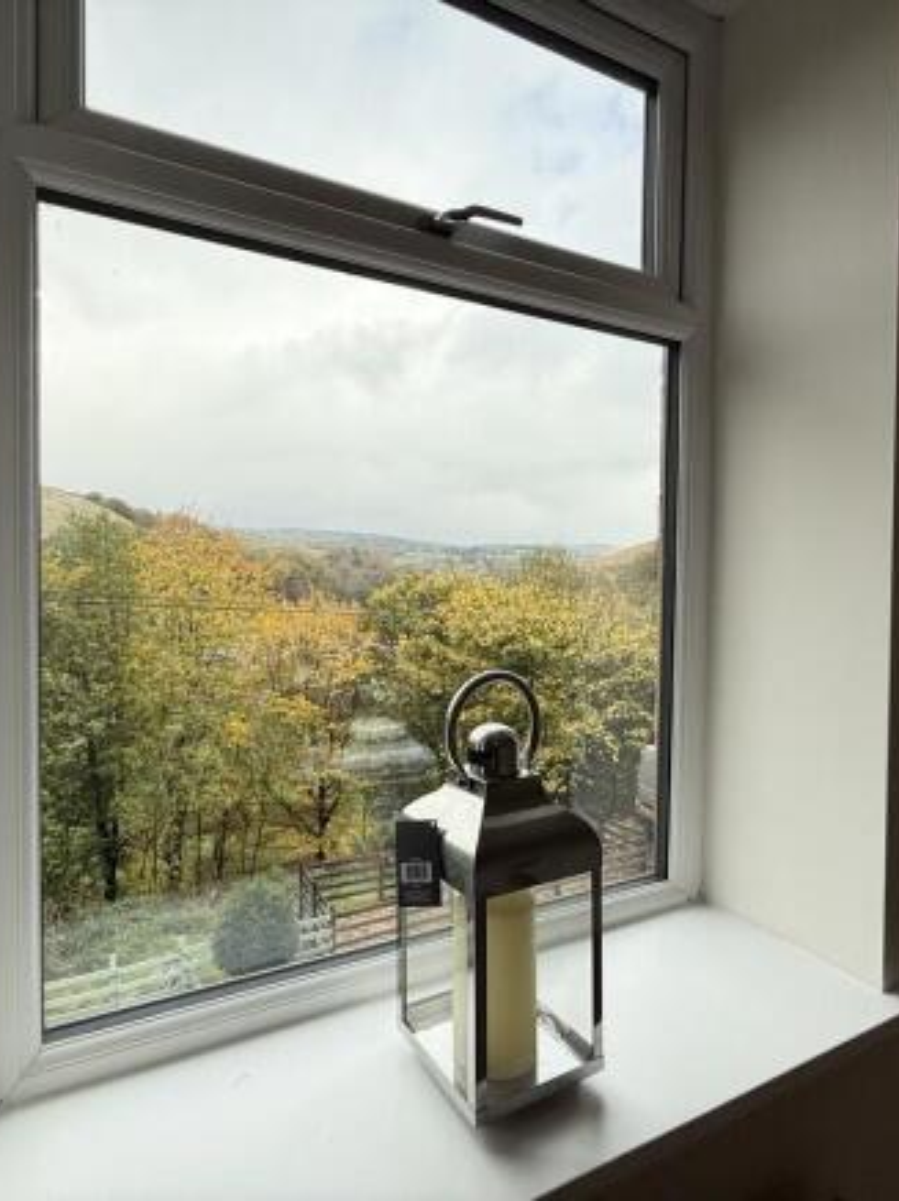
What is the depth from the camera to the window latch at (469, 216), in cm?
95.1
